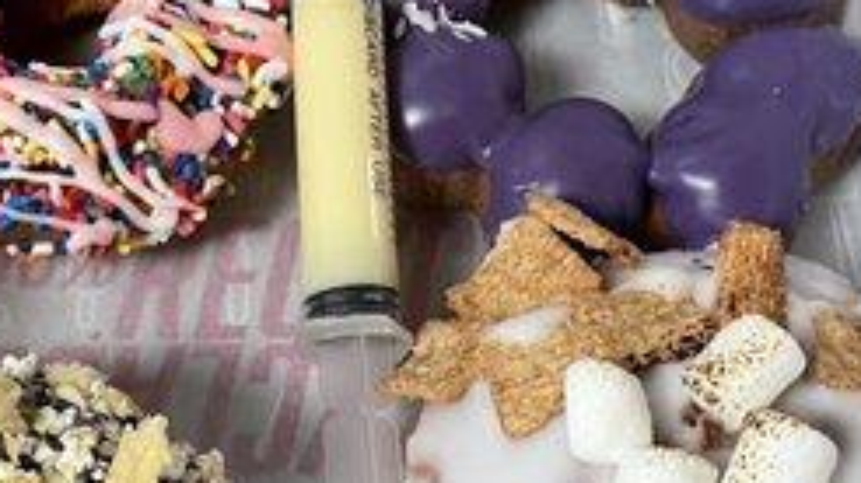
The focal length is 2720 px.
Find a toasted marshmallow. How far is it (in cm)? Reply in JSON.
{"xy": [743, 369], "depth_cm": 42.8}
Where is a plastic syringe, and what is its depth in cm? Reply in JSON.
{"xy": [355, 383], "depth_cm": 48.7}
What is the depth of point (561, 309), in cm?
45.1
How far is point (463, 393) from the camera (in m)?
0.451
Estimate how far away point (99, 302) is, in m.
0.506
